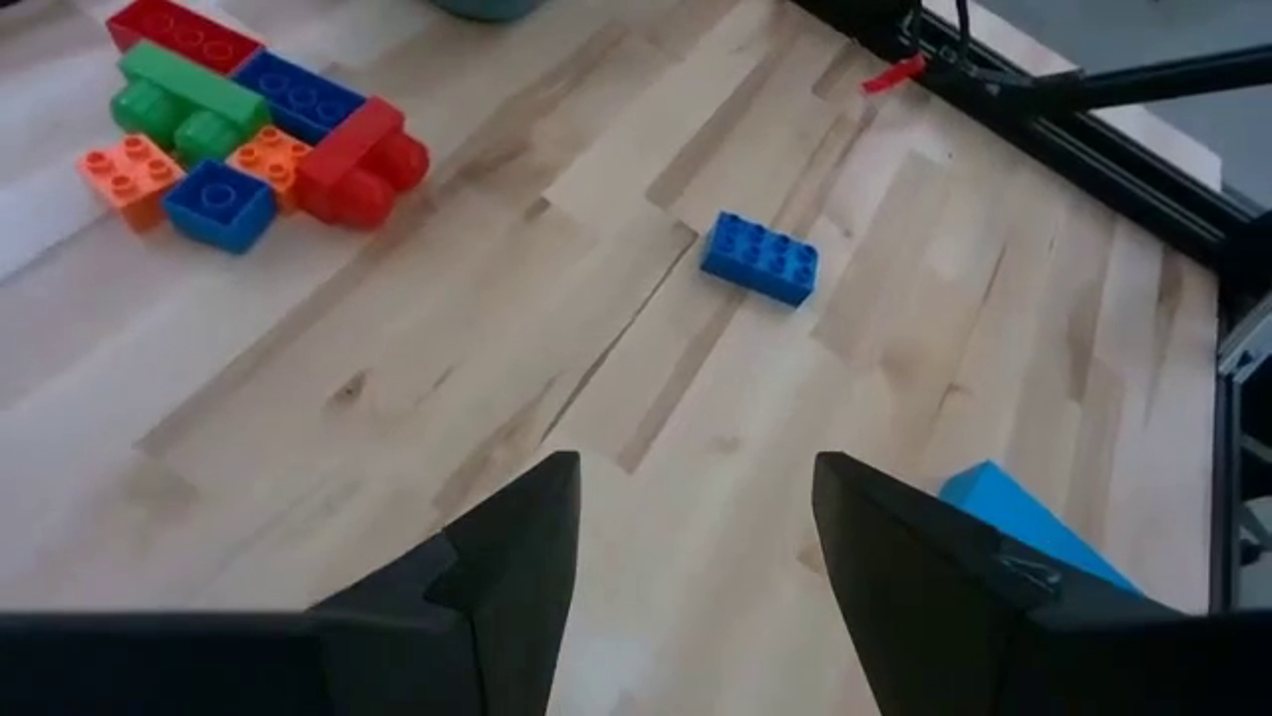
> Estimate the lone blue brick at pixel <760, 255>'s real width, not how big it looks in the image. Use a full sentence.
The physical width of the lone blue brick at pixel <760, 255> comes out to 3.6 centimetres.
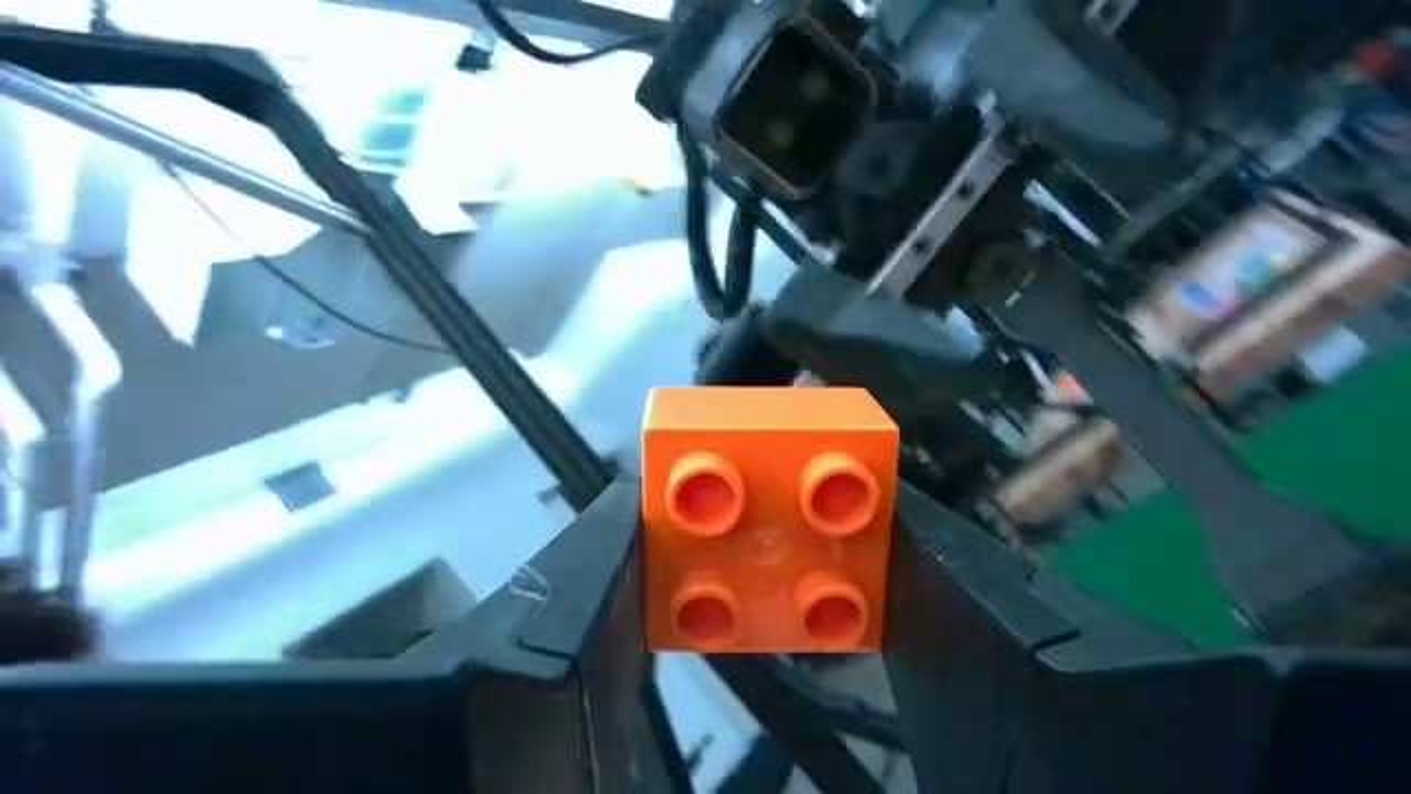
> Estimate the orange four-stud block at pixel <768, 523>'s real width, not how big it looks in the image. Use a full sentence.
The physical width of the orange four-stud block at pixel <768, 523> comes out to 3.2 centimetres.
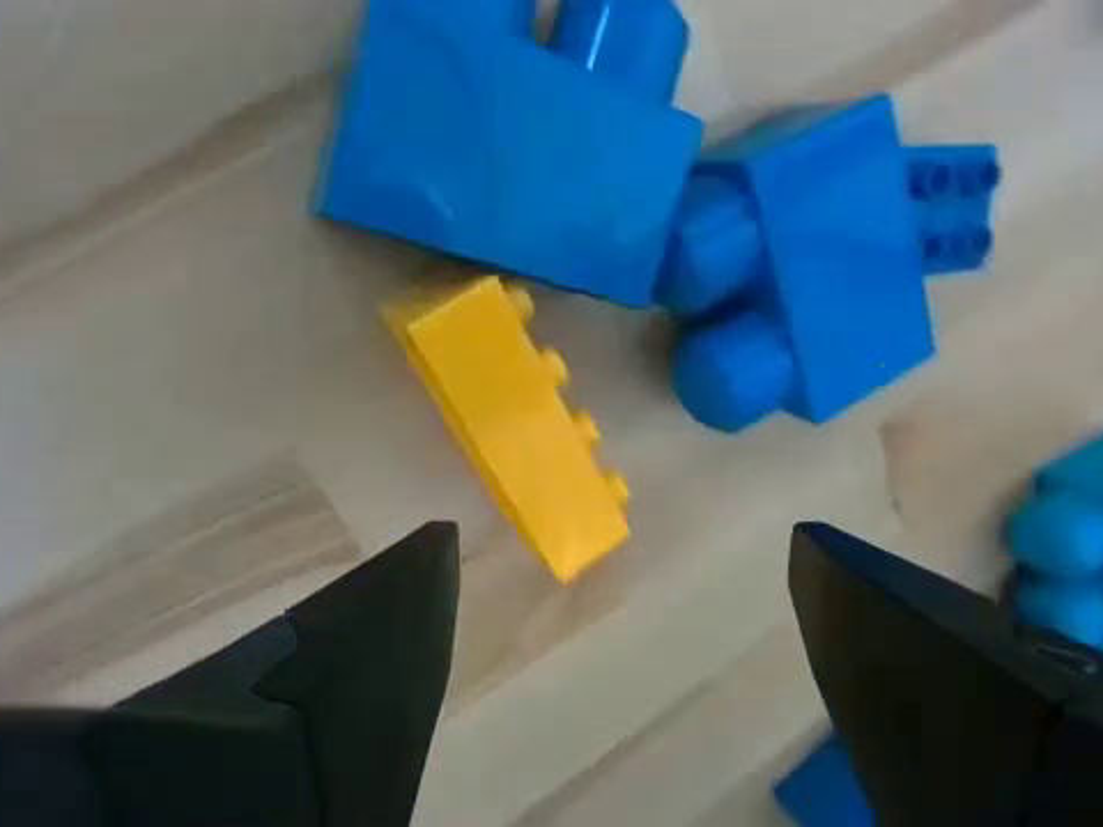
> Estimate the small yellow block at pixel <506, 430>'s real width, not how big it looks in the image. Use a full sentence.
The physical width of the small yellow block at pixel <506, 430> comes out to 2.2 centimetres.
